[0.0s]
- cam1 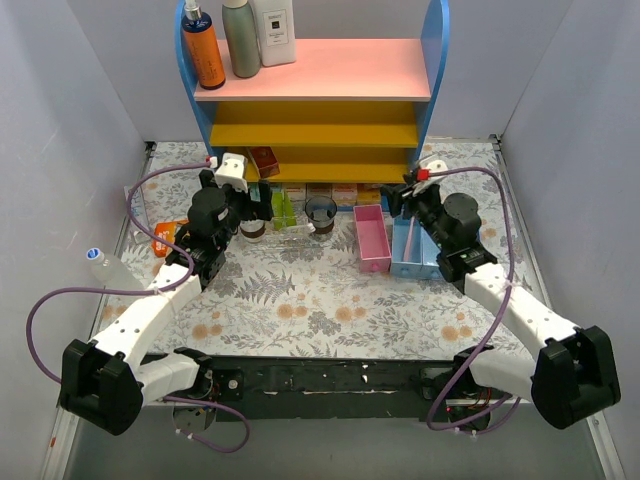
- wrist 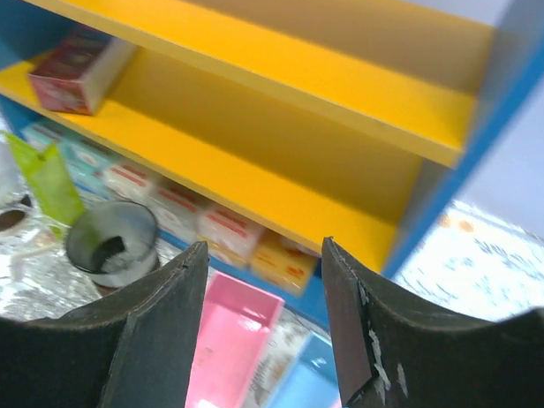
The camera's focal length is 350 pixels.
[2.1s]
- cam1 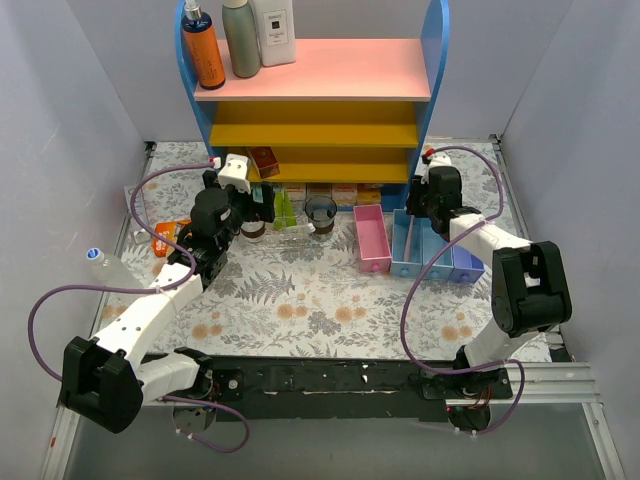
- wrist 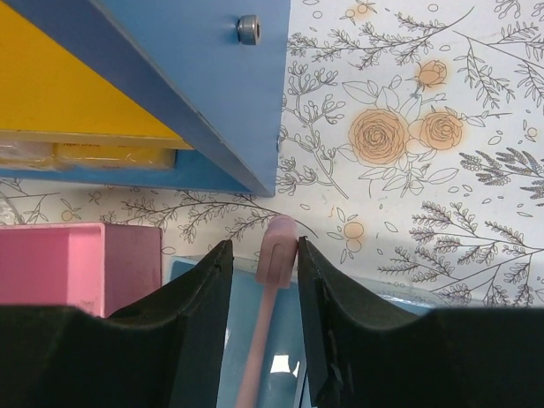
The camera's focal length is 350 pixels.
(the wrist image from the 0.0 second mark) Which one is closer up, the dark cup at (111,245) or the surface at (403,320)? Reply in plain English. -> The surface at (403,320) is in front.
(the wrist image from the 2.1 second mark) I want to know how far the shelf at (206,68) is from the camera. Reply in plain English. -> About 0.078 m from the camera.
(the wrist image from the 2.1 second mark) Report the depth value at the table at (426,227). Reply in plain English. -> That's 0.225 m.
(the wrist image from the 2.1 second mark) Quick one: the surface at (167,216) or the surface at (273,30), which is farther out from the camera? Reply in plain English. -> Probably the surface at (167,216).
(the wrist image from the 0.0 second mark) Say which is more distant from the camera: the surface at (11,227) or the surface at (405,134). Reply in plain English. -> the surface at (11,227)
